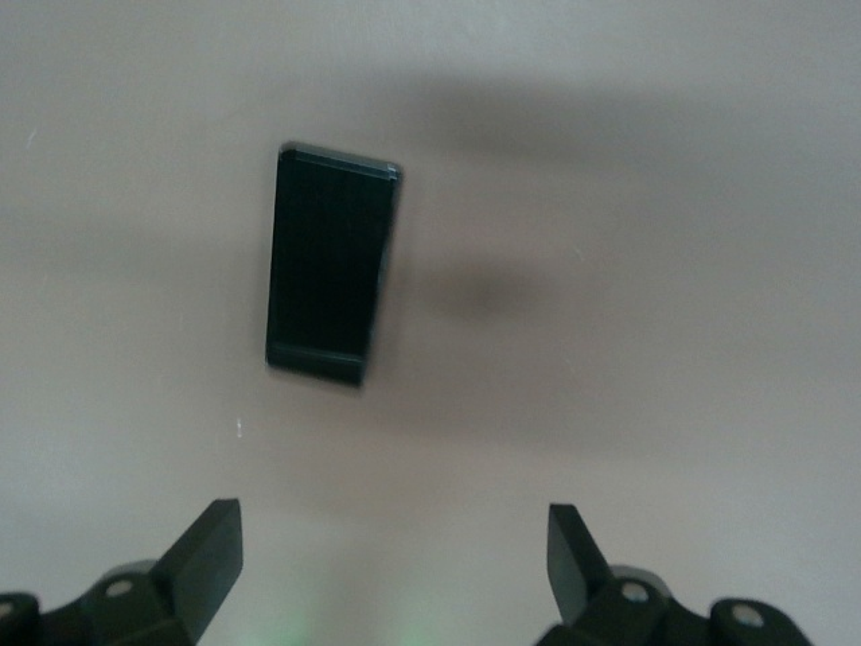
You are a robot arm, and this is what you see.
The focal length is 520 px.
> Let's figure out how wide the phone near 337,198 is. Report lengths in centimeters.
7.0
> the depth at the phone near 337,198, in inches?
11.9
